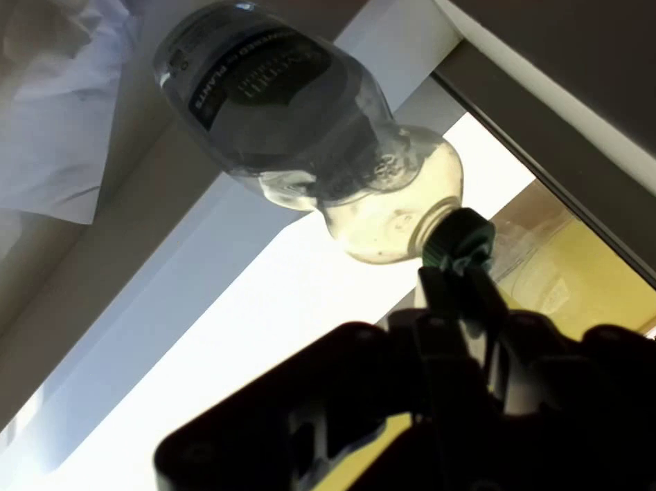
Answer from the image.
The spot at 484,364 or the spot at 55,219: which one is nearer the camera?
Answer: spot at 484,364
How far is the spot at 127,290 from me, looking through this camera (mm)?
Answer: 458
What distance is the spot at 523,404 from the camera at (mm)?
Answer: 109
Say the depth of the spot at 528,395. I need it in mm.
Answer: 106
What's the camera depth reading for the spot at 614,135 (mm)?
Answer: 275
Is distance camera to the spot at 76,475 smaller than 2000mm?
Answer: Yes.
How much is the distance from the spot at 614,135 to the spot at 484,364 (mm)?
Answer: 205
